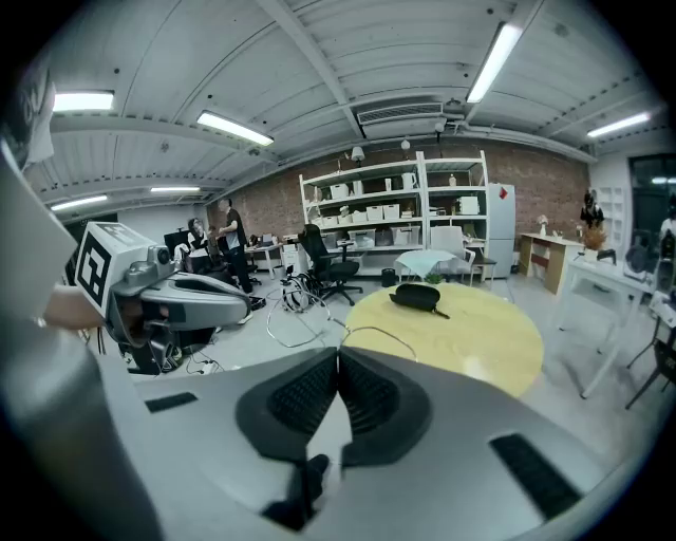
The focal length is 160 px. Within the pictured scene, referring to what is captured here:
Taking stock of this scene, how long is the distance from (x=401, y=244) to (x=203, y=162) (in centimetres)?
429.2

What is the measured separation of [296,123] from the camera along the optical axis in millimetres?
1881

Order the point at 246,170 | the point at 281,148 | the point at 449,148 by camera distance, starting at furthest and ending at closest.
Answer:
the point at 246,170
the point at 281,148
the point at 449,148

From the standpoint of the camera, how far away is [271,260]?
4067 millimetres

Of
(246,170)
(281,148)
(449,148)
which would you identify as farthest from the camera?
(246,170)

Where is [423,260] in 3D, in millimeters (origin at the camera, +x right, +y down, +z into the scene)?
(743, -61, 1286)

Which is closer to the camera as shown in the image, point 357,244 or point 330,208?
point 357,244

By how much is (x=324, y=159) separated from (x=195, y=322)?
3.625 metres

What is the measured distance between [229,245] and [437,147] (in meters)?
4.049

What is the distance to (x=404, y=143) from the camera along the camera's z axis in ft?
6.255

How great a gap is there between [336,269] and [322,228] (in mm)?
1020

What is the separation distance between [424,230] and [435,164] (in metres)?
1.051

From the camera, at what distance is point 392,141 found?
232.6 centimetres

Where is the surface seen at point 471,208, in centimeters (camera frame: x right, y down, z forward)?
(196.1, -86.0, 184.5)

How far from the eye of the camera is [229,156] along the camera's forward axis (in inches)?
100.78

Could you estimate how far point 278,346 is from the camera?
1427 millimetres

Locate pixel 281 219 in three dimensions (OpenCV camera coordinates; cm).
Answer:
(-135.0, -116.6, 364.8)

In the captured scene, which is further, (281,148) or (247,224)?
(247,224)

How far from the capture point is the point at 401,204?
104.31 inches

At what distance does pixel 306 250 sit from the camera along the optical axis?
202.8cm

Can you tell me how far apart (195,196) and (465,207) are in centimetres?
695.3

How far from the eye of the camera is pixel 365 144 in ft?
8.125

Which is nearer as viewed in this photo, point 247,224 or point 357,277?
point 357,277
